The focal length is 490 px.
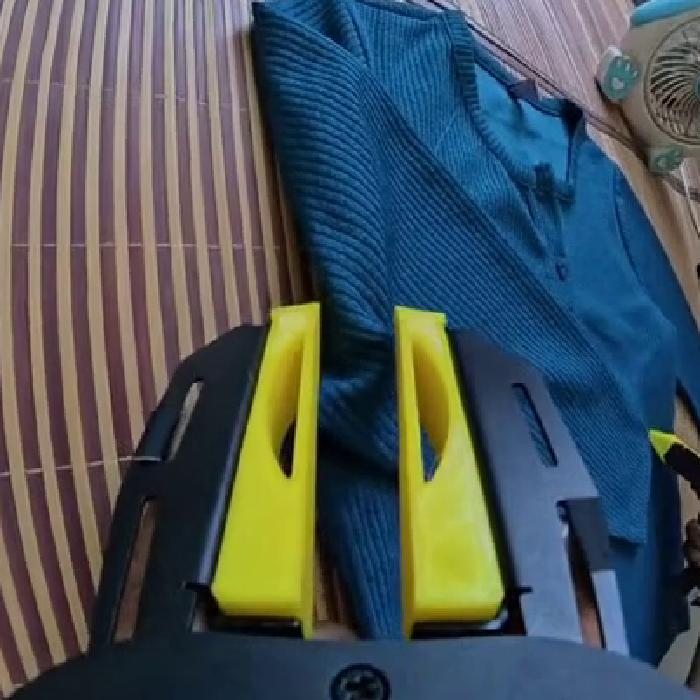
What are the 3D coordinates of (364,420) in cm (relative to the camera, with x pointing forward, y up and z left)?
(22.2, -3.2, -0.7)

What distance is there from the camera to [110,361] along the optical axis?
0.602 feet

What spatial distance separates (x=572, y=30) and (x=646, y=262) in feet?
1.43

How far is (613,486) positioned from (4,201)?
54.0 cm

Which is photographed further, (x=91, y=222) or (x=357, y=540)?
(x=357, y=540)

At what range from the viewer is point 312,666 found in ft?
0.17

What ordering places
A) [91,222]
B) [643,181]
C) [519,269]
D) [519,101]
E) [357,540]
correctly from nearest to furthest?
[91,222], [357,540], [519,269], [519,101], [643,181]

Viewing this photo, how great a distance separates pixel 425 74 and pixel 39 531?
0.37 m

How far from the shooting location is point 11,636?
0.14 meters

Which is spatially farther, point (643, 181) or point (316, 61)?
point (643, 181)

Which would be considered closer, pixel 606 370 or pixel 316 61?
pixel 316 61

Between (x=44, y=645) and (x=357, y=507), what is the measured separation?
0.15 metres

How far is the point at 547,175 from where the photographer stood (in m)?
0.41

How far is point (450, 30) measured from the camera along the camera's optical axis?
0.35 metres

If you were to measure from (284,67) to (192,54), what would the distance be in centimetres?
5.1

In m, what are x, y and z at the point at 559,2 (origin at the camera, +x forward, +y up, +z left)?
(0.686, 0.602, -0.373)

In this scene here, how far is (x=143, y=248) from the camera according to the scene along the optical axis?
198 millimetres

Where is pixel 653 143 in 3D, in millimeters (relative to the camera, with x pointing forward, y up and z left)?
(744, 364, -553)

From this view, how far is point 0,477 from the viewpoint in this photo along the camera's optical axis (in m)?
0.15

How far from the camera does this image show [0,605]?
142 mm

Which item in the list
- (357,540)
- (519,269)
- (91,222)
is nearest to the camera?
(91,222)

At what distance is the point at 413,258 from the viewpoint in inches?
11.33

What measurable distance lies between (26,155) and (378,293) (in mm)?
171
